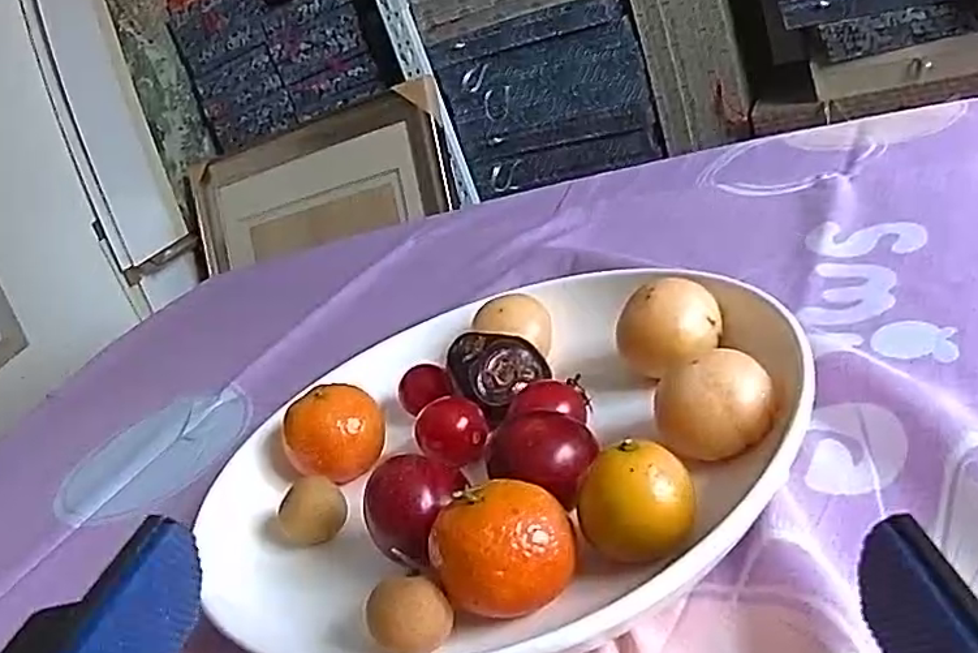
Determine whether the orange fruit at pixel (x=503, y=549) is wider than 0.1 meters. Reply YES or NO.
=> NO
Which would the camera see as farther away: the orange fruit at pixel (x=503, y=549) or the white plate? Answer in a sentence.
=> In this photo, of the orange fruit at pixel (x=503, y=549) and the white plate, the more distant one is the white plate.
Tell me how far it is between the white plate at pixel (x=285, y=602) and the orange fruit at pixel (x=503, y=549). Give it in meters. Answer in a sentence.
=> The real-world distance between the white plate at pixel (x=285, y=602) and the orange fruit at pixel (x=503, y=549) is approximately 0.106 meters.
